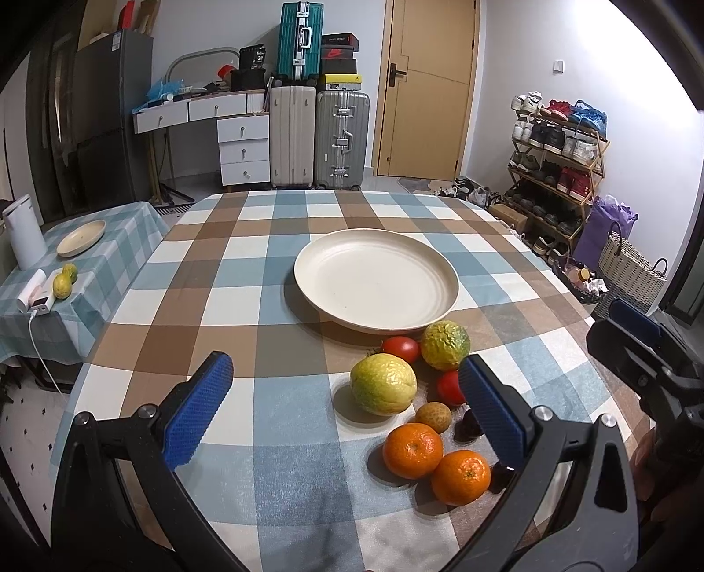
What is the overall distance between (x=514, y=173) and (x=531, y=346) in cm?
221.1

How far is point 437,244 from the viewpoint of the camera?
49.9cm

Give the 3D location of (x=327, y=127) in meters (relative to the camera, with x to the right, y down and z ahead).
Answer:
(-0.130, -1.072, 1.745)

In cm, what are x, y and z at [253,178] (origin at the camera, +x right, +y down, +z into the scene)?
(-69.6, -73.9, 187.9)

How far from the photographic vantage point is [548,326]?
327 mm

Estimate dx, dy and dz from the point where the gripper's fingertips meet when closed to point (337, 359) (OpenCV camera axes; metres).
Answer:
(-0.008, 0.053, 0.147)

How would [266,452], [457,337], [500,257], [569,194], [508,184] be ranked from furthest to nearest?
[508,184] > [569,194] > [500,257] > [457,337] > [266,452]

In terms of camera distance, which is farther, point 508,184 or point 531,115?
point 508,184

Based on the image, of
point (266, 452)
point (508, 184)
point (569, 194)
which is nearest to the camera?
point (266, 452)

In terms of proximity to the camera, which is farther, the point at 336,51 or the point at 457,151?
the point at 457,151

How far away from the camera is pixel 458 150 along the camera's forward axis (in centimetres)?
276.9

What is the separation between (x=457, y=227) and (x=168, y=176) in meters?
2.548

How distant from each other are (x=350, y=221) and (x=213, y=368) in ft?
1.586

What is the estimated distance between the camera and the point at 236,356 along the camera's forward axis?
26.6 centimetres

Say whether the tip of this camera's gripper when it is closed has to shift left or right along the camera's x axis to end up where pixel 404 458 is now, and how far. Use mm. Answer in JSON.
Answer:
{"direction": "right", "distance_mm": 44}

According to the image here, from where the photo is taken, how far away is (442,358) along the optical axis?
0.251 m

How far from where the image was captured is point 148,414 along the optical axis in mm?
60

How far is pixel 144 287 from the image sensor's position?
1.097 feet

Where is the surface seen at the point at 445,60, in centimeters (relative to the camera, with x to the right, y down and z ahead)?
(108.6, -232.9, 209.0)

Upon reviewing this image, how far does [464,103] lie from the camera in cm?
242.8

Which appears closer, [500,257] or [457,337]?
[457,337]

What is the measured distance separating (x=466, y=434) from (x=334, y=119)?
78.43 inches

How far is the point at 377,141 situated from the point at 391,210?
90.11 inches

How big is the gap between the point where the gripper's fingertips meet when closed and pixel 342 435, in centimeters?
13.0

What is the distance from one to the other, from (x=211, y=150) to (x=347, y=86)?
130.9cm

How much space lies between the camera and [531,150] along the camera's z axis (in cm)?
161.9

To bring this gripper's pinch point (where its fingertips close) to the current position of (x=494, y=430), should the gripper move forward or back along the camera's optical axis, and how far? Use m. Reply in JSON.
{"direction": "back", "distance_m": 0.060}
